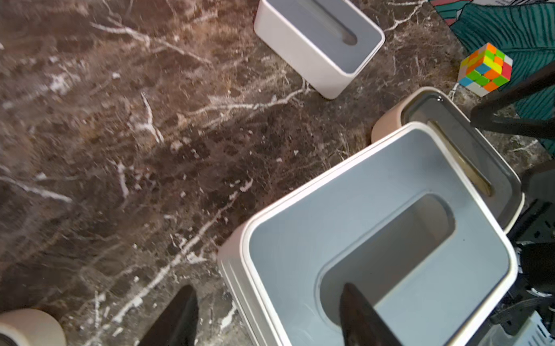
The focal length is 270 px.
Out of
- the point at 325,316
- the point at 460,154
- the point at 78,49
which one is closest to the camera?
the point at 325,316

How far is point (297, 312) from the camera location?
0.15m

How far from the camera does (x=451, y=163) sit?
0.21 m

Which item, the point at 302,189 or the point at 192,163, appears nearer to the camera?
the point at 302,189

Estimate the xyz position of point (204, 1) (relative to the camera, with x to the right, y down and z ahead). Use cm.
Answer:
(-11.9, -26.1, 41.0)

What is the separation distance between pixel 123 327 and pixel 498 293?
0.32 m

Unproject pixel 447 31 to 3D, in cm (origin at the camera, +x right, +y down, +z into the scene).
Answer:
(36.0, -28.5, 56.5)

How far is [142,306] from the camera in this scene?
0.931ft

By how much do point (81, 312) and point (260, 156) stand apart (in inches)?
9.63

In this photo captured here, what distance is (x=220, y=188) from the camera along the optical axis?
338 mm

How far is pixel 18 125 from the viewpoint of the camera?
0.29 m

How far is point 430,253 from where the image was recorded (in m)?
0.19

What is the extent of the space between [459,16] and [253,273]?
744mm

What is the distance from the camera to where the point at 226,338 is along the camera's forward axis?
0.30 m

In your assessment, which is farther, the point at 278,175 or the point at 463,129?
the point at 463,129

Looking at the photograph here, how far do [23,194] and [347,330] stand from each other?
0.34 meters

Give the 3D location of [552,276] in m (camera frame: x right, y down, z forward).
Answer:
(0.350, 0.121, 0.375)

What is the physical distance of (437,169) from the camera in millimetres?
209

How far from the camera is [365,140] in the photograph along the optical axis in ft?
1.40

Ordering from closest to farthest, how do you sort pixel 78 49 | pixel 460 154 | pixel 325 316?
1. pixel 325 316
2. pixel 78 49
3. pixel 460 154

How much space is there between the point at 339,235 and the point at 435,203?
8.2cm

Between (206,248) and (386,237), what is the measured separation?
0.676 feet

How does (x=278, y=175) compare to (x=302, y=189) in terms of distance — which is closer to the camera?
(x=302, y=189)
